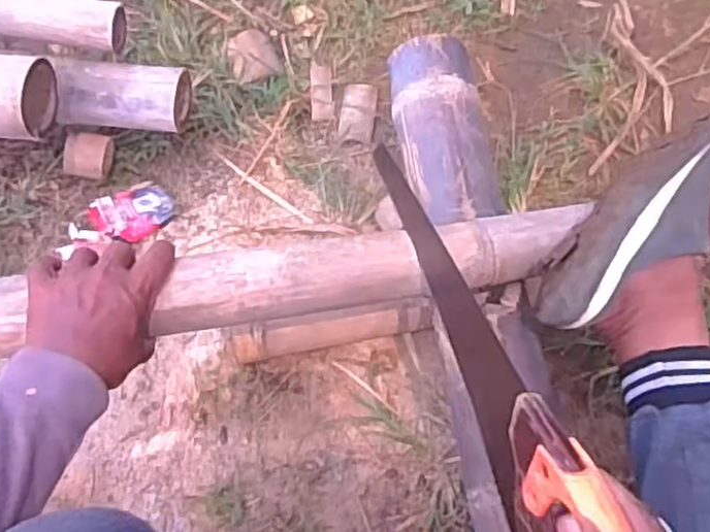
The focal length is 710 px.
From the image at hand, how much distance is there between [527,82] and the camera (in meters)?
1.063

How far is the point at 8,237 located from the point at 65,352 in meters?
0.448

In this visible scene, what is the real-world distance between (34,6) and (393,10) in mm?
540

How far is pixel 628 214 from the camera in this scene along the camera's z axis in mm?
612

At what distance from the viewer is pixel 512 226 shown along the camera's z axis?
26.34 inches

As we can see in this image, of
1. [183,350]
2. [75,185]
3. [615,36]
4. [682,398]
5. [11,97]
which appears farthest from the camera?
[615,36]

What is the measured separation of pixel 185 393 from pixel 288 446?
0.131 metres

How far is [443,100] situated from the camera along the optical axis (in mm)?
781

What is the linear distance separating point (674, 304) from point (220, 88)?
68.7 cm

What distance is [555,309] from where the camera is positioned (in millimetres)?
617

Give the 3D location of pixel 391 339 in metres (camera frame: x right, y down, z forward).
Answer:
(0.042, 0.085, 0.819)

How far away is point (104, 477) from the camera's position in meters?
0.726

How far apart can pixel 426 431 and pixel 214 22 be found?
2.349 feet

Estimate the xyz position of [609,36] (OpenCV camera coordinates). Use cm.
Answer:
(37.1, -33.5, 105.7)

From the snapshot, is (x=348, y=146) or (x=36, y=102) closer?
(x=36, y=102)

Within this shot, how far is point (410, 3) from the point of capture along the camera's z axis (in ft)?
3.759

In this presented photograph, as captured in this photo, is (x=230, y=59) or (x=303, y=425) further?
(x=230, y=59)

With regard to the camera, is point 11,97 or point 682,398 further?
point 11,97

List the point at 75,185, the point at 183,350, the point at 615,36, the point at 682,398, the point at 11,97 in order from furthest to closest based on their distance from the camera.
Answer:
the point at 615,36, the point at 75,185, the point at 183,350, the point at 11,97, the point at 682,398

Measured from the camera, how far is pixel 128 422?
0.757 meters

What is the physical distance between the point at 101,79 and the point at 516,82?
1.924 feet

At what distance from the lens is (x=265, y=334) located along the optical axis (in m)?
0.742

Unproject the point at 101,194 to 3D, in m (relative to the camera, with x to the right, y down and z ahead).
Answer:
(-0.337, -0.095, 0.936)
